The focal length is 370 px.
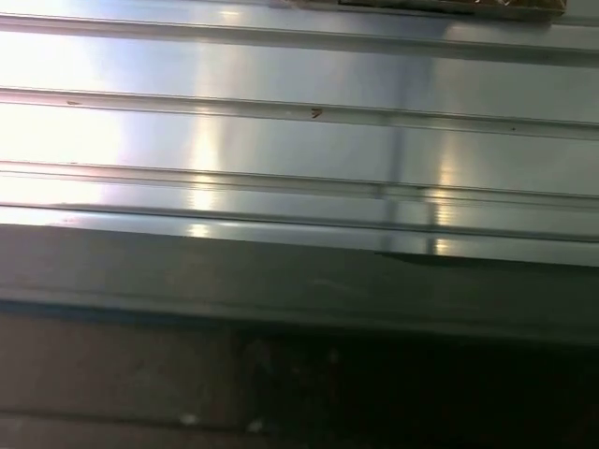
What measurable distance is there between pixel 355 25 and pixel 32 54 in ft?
0.591

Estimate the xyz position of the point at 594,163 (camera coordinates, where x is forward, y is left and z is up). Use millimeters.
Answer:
(207, -168, 38)

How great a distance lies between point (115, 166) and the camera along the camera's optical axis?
20.6 centimetres

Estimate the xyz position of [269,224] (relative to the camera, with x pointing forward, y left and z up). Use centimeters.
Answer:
(21.0, 1.6, 0.3)

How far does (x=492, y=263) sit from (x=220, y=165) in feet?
0.537

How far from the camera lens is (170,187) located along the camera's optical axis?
0.209 metres

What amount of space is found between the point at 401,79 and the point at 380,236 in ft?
0.291

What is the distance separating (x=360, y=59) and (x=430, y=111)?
4.9 centimetres

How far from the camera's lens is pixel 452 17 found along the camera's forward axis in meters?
0.205

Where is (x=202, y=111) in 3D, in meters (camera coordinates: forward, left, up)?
(0.207, 0.053, 0.066)

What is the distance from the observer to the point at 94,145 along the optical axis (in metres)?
0.207

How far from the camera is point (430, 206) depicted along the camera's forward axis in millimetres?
210

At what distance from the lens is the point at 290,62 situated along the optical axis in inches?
8.10

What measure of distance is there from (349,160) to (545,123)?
0.113 m

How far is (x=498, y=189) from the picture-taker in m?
0.206

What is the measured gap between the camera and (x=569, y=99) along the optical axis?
0.206 metres

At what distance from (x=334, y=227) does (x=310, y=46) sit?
0.335 ft

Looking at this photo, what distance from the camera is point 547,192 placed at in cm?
20.8
